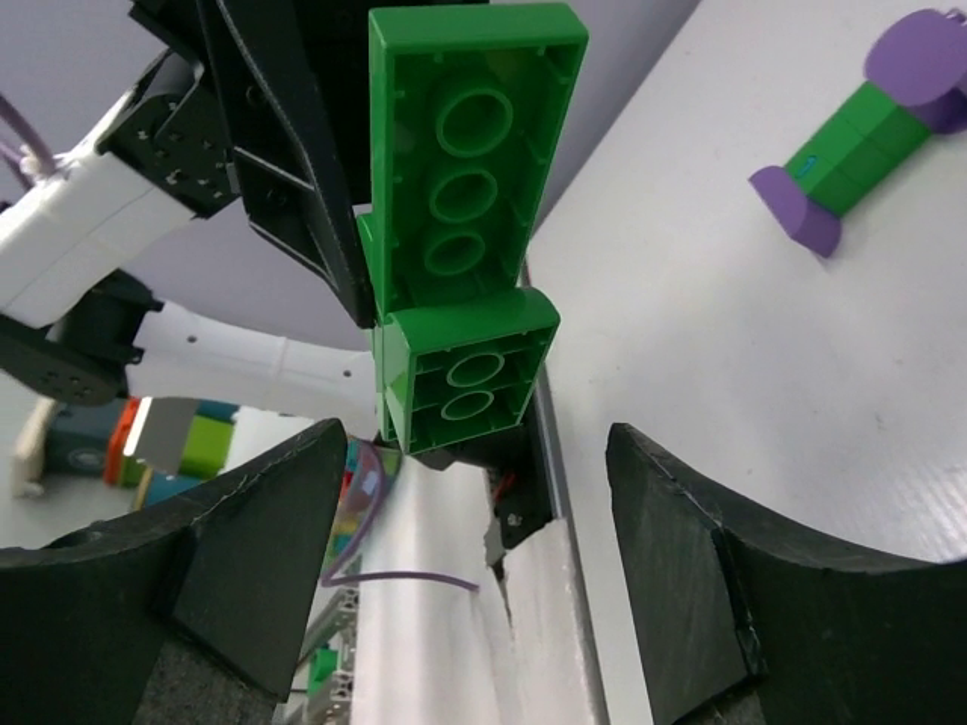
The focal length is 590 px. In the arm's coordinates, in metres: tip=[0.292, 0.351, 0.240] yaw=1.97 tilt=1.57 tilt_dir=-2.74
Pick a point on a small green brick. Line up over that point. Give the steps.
Small green brick: at (871, 112)
Where the gripper would land: (474, 432)
Error right in the image ≈ 0.080 m
Error up in the image ≈ 0.209 m
Image right, in the arm's axes = (cos(yaw), sin(yaw)) = (cos(1.97), sin(1.97)) = (-0.389, 0.921)
Image up, in the arm's axes = (-sin(yaw), cos(yaw)) = (-0.921, -0.389)
Move = error right × image right + error up × image up = 0.080 × (-0.389, 0.921) + 0.209 × (-0.921, -0.389) = (-0.224, -0.008) m
Goal = tip + move = (0.292, 0.351) + (-0.224, -0.008) = (0.068, 0.343) m
Length of the move = √((-0.224)² + (-0.008)²) = 0.224 m
Lined up before the move (within 0.02 m)? 0.224 ≥ 0.02, so no
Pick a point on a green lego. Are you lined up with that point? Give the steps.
Green lego: at (458, 366)
Where the gripper would land: (474, 432)
Error right in the image ≈ 0.022 m, after correcting for the viewing angle (in raw pixels, the point is left of the landing spot)
Error up in the image ≈ 0.000 m
Image right, in the arm's axes = (cos(yaw), sin(yaw)) = (cos(1.97), sin(1.97)) = (-0.389, 0.921)
Image up, in the arm's axes = (-sin(yaw), cos(yaw)) = (-0.921, -0.389)
Move = error right × image right + error up × image up = 0.022 × (-0.389, 0.921) + 0.000 × (-0.921, -0.389) = (-0.009, 0.020) m
Goal = tip + move = (0.292, 0.351) + (-0.009, 0.020) = (0.283, 0.371) m
Length of the move = √((-0.009)² + 0.020²) = 0.022 m
Lined up (within 0.02 m)? 0.022 ≥ 0.02, so no
